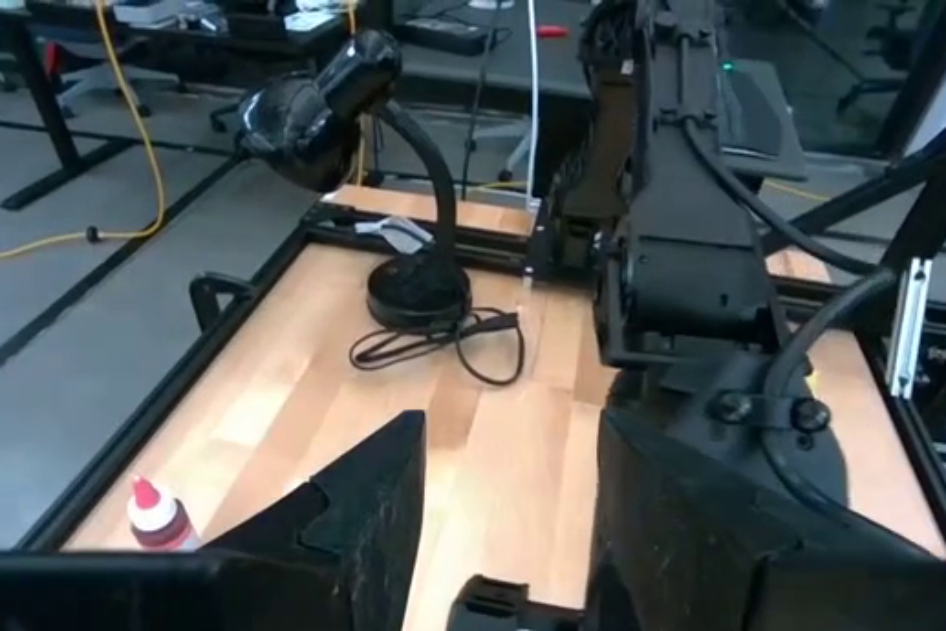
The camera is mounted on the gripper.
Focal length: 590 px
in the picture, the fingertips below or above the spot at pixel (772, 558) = above
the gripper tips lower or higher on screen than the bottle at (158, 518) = higher
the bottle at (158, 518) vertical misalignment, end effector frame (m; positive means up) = -0.195
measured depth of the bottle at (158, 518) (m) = 0.395
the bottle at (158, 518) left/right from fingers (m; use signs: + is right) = -0.215
